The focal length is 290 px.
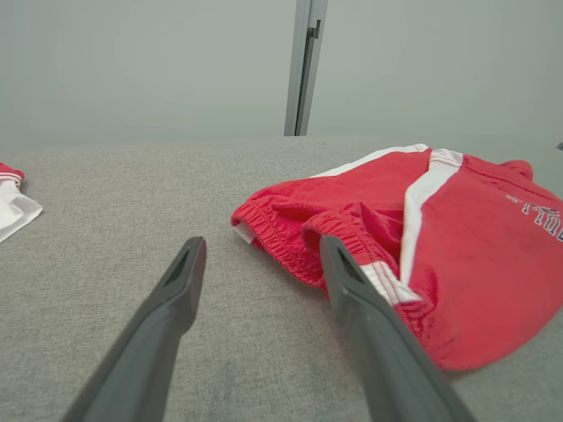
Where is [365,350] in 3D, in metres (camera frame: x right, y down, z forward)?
(0.020, 0.033, 0.070)

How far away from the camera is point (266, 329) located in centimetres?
17.1

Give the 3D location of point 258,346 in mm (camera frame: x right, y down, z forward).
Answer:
(-13, 75, 163)

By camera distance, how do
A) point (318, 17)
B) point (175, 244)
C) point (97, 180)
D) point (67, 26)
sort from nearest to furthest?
point (175, 244) < point (97, 180) < point (67, 26) < point (318, 17)

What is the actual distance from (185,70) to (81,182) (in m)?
0.383

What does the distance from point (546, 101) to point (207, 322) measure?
1.174 metres

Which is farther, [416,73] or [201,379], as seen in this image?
[416,73]

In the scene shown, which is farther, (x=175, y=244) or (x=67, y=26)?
(x=67, y=26)

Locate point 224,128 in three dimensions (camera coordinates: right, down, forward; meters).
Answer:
(-0.131, -0.189, 0.656)

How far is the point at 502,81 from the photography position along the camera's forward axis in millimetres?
788

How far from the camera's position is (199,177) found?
293 mm

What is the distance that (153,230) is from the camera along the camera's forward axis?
224 mm

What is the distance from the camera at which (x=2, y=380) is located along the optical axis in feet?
0.437

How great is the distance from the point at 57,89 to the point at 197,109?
0.261 metres

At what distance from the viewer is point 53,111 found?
1.743 ft

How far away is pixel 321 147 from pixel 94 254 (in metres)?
0.290

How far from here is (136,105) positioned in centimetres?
57.2

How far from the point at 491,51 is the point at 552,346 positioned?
0.812 meters

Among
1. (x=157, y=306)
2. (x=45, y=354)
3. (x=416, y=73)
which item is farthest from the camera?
(x=416, y=73)

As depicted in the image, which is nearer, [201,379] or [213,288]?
[201,379]

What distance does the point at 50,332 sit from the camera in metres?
0.154

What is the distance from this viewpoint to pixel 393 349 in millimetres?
64

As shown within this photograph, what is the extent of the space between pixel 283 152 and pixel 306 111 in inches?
14.77
